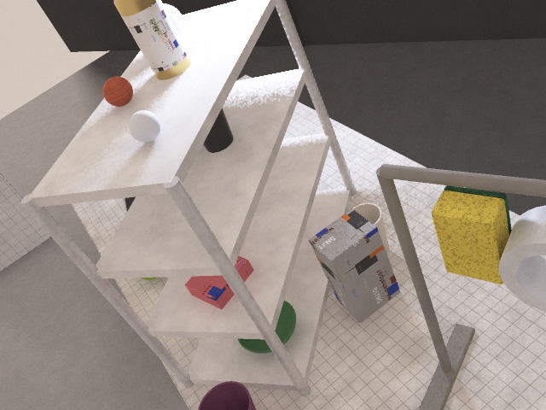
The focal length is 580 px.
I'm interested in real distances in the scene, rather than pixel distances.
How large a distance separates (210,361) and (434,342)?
1.361ft

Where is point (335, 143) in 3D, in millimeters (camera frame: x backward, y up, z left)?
(-1148, 122, -125)

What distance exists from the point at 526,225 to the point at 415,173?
0.12 metres

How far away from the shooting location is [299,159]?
111.3 cm

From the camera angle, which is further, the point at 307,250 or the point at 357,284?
the point at 307,250

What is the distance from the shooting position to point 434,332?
2.604ft

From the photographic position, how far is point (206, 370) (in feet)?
3.35

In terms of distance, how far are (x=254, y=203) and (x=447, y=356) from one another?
1.173ft

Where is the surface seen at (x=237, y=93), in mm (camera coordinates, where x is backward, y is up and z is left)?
(-1070, 207, 66)

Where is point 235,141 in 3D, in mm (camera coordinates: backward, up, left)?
(-952, 105, 61)

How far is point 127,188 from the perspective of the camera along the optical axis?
2.219ft

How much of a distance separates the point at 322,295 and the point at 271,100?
14.27 inches

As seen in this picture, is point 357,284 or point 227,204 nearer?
point 227,204

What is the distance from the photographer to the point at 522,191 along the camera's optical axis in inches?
20.64

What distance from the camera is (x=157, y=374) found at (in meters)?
2.27

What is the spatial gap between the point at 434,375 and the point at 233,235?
375 millimetres

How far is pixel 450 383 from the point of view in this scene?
0.85 meters

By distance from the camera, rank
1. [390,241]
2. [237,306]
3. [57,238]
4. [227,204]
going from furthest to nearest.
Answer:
[390,241] > [237,306] > [227,204] > [57,238]

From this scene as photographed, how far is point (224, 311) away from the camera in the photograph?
89.7cm

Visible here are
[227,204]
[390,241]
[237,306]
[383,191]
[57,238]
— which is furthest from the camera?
[390,241]

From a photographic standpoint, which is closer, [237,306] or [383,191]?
[383,191]

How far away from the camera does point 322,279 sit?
107.5 centimetres

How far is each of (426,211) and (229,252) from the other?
1.687 feet
